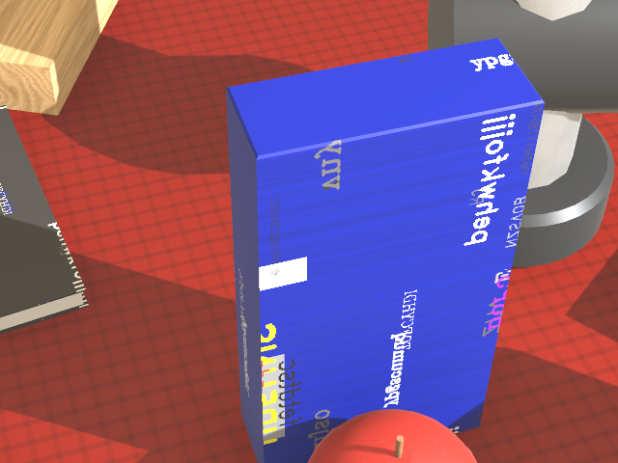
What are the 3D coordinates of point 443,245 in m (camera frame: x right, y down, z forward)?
(0.047, 0.005, 0.401)

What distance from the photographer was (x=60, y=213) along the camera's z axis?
580mm

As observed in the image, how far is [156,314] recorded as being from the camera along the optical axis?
0.535 m

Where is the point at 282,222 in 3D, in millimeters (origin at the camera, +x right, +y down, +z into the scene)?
(-8, -3, 368)

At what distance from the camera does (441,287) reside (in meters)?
0.417

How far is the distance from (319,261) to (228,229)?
0.193 m

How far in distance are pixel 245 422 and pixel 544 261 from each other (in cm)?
16.7

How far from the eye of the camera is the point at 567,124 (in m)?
0.526

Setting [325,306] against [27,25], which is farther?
[27,25]

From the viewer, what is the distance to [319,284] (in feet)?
1.295

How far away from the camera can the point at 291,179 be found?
1.169 feet

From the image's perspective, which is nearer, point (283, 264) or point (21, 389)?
point (283, 264)

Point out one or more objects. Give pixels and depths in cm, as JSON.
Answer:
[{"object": "box", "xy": [375, 237], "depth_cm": 38.7}]

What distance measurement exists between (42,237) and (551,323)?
24.2 centimetres

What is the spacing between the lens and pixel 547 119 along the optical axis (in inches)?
20.35

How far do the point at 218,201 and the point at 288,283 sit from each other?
0.674ft

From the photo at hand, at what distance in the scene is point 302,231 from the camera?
37.4 cm

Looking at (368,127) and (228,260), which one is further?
(228,260)
